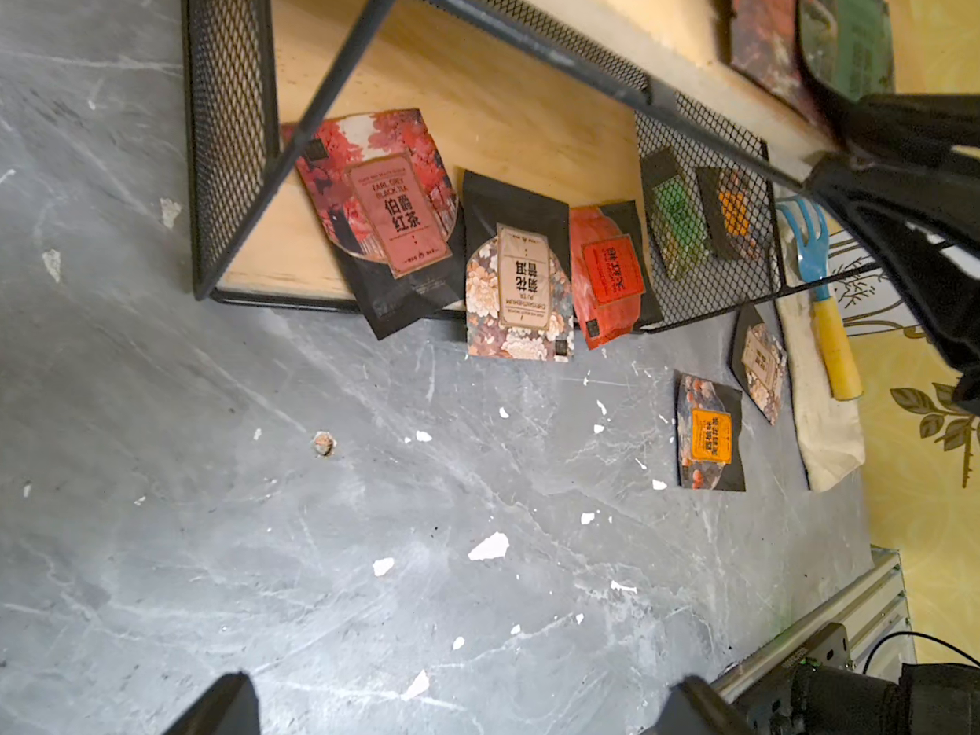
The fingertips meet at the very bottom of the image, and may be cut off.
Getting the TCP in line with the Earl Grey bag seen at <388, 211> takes 3 cm to the left and 5 cm up.
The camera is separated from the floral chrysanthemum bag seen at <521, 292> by 28 cm.
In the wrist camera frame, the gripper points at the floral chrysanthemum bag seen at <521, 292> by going up.
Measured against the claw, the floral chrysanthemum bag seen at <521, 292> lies right.
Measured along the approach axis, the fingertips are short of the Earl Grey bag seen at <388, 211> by 19 cm.
